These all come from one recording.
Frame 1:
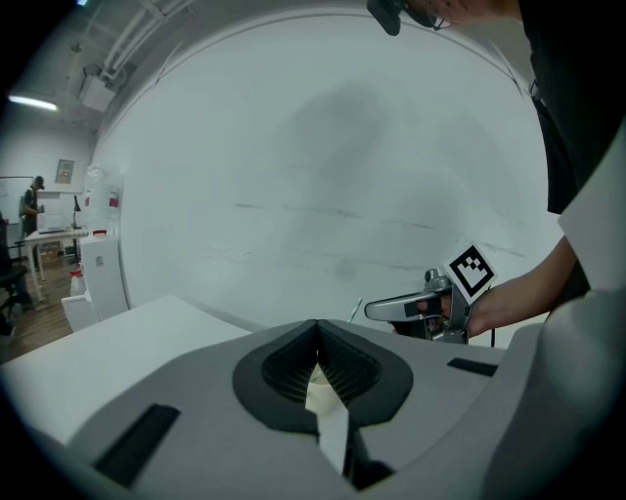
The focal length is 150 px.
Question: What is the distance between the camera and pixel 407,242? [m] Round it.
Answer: Around 0.33 metres.

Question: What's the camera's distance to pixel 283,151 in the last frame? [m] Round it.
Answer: About 0.35 metres.

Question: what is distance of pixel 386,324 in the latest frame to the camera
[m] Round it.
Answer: 0.35 metres from the camera.

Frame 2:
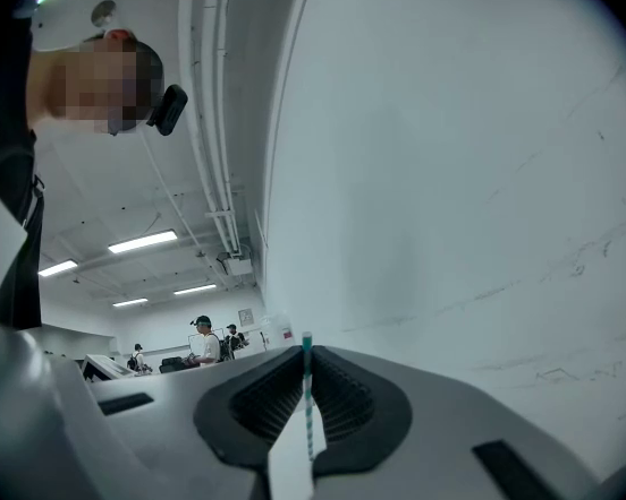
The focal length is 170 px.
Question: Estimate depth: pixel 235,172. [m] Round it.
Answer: Approximately 2.35 metres.

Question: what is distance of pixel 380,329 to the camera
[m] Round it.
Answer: That's 0.39 metres.

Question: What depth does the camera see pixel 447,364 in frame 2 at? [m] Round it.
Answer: Around 0.22 metres.

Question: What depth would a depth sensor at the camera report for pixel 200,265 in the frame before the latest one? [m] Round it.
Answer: I'd estimate 0.43 metres.

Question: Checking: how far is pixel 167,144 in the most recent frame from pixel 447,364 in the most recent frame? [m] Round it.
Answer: Around 2.92 metres, point to point.

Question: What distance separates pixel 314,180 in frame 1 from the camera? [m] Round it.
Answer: Pixel 314,180 in frame 1 sits about 0.35 metres away.

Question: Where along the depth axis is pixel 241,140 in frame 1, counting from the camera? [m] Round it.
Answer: Its depth is about 0.36 metres.

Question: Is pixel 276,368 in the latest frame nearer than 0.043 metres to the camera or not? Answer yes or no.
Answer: No

